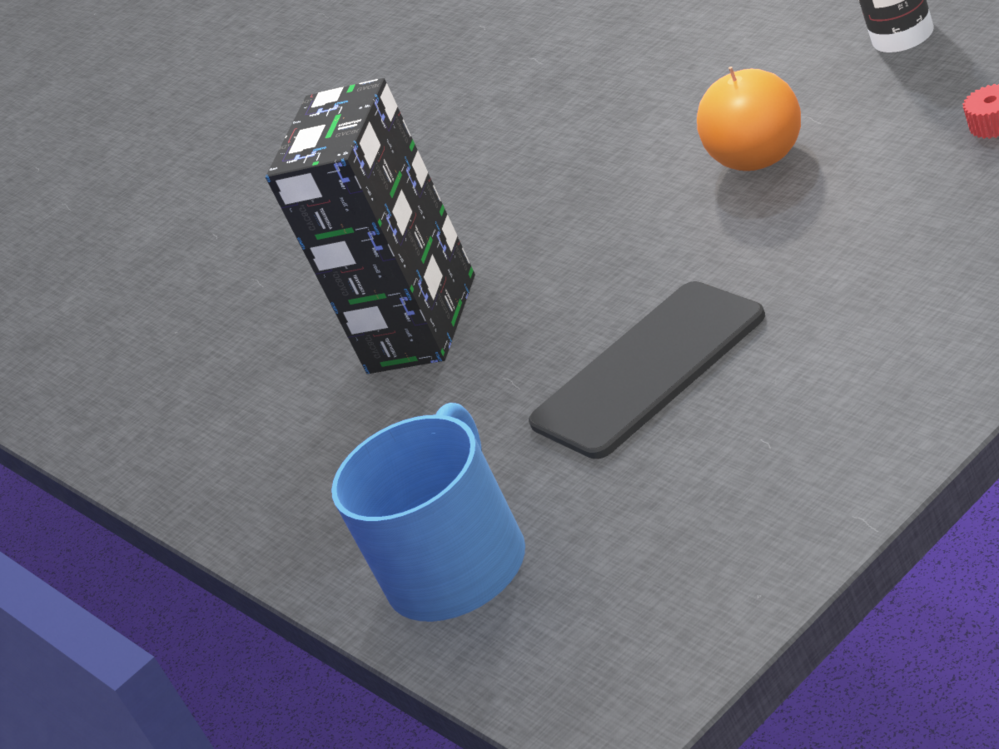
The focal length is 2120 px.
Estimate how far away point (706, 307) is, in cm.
133.5
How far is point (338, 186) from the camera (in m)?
1.334
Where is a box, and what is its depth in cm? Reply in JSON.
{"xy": [372, 226], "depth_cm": 135.0}
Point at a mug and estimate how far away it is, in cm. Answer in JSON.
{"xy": [439, 535], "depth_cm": 117.0}
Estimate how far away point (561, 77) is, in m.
1.664
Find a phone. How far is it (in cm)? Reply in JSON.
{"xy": [646, 369], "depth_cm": 130.7}
